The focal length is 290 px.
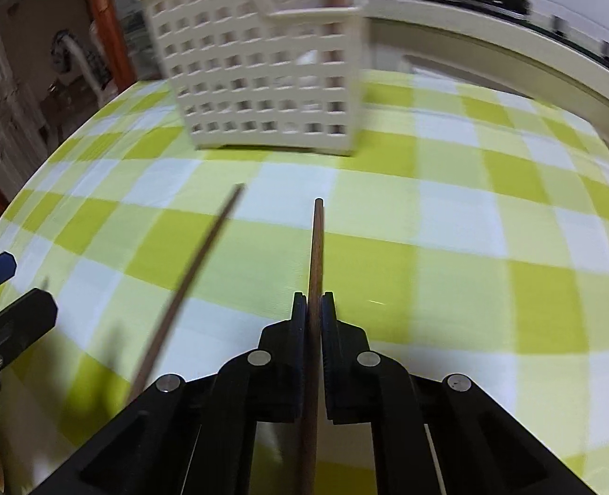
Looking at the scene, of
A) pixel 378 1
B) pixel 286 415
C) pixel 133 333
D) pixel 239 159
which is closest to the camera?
pixel 286 415

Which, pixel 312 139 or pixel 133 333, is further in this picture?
pixel 312 139

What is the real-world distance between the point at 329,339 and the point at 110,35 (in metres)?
1.199

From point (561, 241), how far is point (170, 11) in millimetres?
308

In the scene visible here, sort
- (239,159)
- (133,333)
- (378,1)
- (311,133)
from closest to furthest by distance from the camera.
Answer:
(133,333) < (311,133) < (239,159) < (378,1)

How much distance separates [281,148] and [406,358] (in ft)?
0.583

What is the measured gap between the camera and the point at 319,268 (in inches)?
5.80

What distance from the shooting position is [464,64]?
0.342 m

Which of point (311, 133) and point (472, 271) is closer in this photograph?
point (472, 271)

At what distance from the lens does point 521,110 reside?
0.246 m

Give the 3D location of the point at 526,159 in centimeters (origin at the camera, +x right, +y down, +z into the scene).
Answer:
(19.4, -7.5, 19.0)

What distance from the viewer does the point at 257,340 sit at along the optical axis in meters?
0.130

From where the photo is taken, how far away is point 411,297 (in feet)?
0.442

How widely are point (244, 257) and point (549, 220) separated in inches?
8.18

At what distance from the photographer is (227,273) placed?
155mm

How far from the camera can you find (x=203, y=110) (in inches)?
7.84

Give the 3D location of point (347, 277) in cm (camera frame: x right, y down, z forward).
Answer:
(2.2, 1.5, 14.5)

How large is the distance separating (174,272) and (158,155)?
148 millimetres

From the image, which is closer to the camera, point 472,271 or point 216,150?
point 472,271

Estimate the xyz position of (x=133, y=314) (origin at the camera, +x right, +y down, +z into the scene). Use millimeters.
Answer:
(-98, 40, 143)

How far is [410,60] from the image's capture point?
0.411 meters

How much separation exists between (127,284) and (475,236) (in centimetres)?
21.4

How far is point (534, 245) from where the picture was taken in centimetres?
14.0
